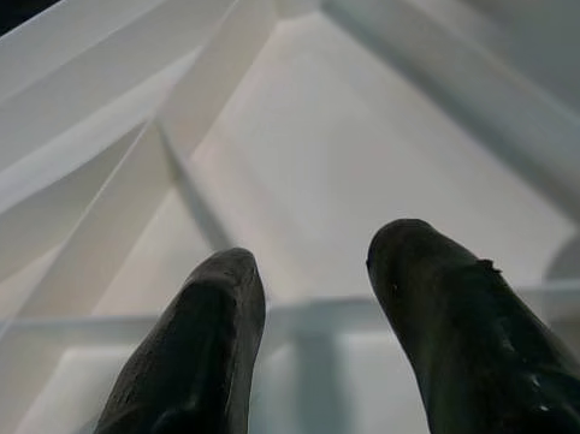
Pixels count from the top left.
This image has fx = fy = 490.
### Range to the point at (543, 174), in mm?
165mm.

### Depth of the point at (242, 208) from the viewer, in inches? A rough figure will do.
7in.

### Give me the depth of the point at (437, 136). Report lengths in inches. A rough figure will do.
7in.

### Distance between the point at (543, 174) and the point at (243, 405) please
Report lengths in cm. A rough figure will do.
13cm.

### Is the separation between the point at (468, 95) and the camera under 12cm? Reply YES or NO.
NO.

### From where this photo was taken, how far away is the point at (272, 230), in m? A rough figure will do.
0.17m.

